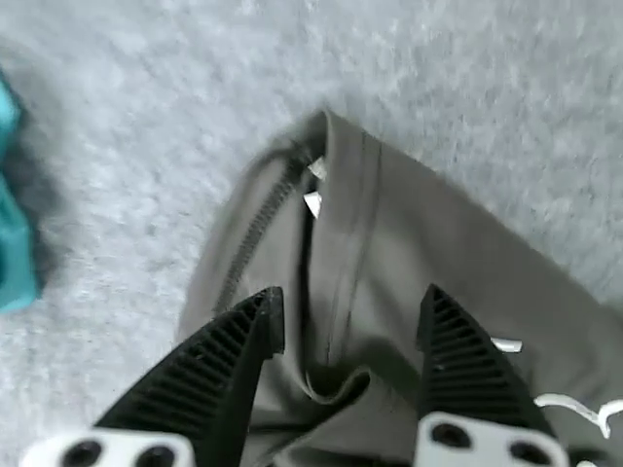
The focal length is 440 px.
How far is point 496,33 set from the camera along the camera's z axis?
14.4cm

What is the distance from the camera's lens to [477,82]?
149mm

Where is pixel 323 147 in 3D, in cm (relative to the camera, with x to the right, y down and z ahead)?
(0.8, -2.8, 15.5)

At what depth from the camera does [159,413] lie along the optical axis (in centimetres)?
8.3

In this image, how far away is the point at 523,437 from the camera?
0.074 metres

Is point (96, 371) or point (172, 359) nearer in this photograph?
point (172, 359)

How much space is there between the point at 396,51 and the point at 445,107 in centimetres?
2.5

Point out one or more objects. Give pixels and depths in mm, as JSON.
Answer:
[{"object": "collar", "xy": [316, 186], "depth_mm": 154}]

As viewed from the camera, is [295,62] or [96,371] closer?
[295,62]

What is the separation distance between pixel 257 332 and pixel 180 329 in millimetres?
79

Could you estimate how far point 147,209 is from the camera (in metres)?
0.164

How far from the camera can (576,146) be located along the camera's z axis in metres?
0.156

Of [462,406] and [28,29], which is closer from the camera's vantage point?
[462,406]

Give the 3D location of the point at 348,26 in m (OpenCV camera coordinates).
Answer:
(0.016, -0.065, 0.143)

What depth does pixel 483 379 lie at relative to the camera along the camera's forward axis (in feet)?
0.294

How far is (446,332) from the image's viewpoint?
105mm

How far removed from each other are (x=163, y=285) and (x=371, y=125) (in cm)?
10.0

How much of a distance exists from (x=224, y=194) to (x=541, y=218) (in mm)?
118
